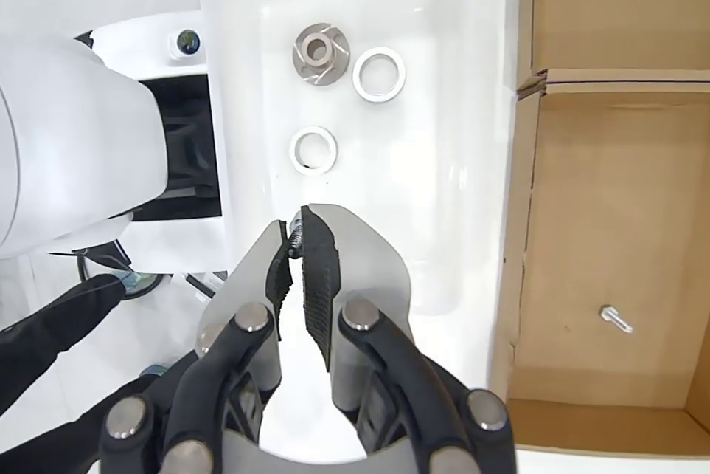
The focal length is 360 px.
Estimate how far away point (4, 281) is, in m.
1.628
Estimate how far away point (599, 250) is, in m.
0.321
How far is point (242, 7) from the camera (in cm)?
35.3
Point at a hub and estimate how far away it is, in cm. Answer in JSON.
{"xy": [321, 55], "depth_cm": 32.7}
